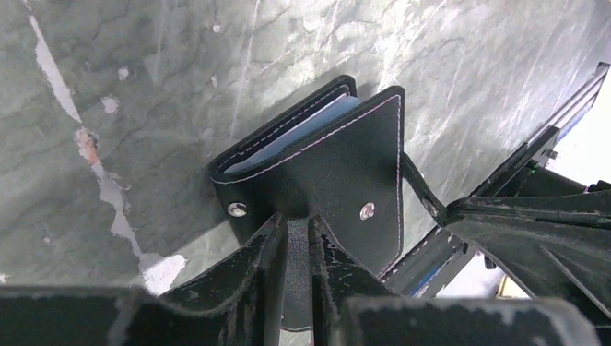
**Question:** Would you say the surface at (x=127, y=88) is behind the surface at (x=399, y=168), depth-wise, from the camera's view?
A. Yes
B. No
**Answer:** B

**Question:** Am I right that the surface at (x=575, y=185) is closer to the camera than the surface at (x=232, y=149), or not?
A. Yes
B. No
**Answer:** B

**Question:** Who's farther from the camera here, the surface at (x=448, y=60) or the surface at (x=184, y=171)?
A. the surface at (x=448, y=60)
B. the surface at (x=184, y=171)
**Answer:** A

